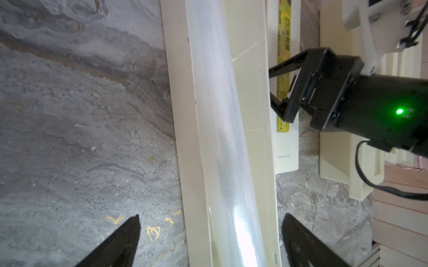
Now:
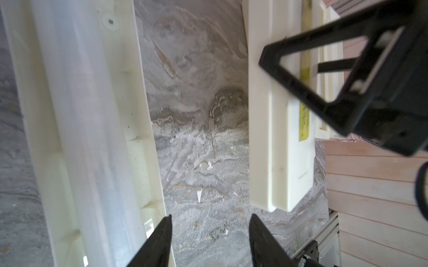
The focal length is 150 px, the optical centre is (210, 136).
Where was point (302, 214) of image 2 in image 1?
[347, 239]
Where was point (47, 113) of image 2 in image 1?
[160, 99]
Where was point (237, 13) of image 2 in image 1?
[314, 19]
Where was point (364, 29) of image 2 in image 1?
moved
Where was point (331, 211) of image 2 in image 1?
[373, 242]
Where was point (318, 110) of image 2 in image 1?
moved
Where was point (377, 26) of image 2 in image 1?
moved
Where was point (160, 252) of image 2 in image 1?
on the gripper
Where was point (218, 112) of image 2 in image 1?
hidden
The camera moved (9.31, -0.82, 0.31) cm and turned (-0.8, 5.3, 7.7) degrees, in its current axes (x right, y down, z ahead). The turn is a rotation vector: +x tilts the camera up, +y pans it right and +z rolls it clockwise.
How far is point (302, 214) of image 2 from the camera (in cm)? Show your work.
Same point in image 1: (347, 239)
Lens distortion: small, but non-square pixels can throw off triangulation
Estimated depth: about 43.5 cm
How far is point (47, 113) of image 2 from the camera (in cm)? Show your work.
Same point in image 1: (160, 99)
Lens distortion: small
With the camera's turn undone = (160, 99) rotated by (0.8, -5.3, -7.7) degrees = (139, 104)
Disparity in x = 139 - 47 = 92 px
Pixels from centre = 139 - 210 = -71 px
Depth = (focal length * move right - pixels from centre * move ahead) / disparity = (150 * 9.31 - (-71) * 0.31) / 92 = (1396.5 - (-22.01)) / 92 = 1418.51 / 92 = 15.4 cm
